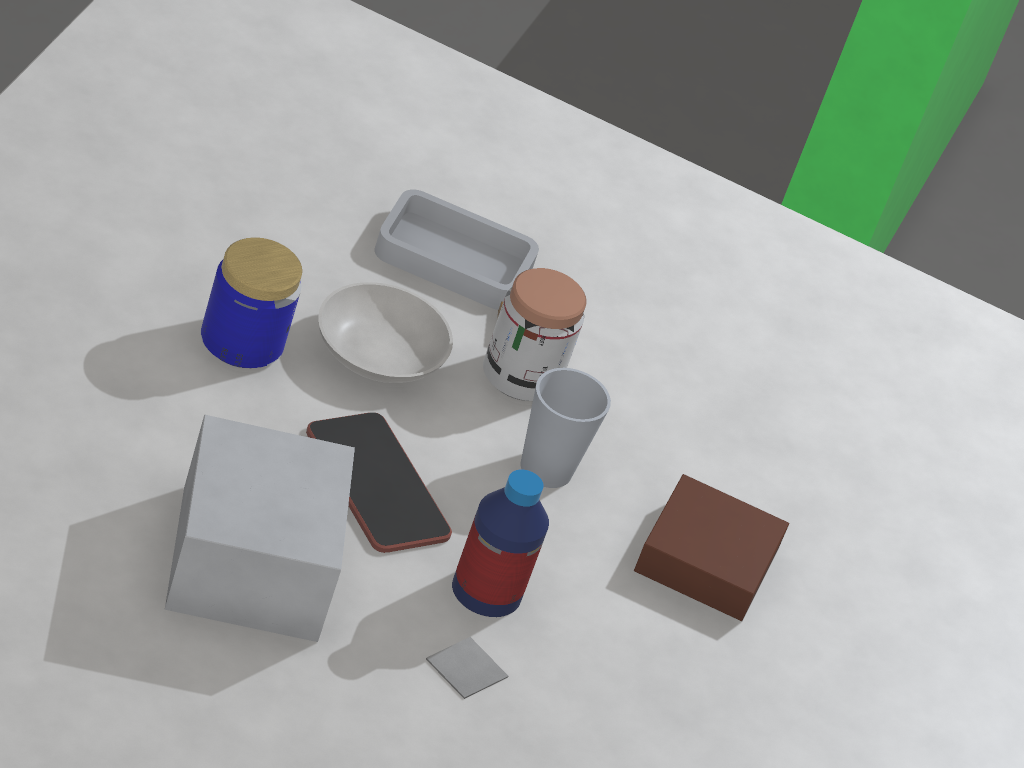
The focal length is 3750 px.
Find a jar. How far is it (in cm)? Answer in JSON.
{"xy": [252, 303], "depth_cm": 323.8}
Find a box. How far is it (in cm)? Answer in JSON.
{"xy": [711, 547], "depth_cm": 322.6}
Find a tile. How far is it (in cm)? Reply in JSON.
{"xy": [467, 667], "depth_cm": 309.3}
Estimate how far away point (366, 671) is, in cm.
306.4
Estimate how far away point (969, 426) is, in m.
3.49
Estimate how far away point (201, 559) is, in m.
3.02
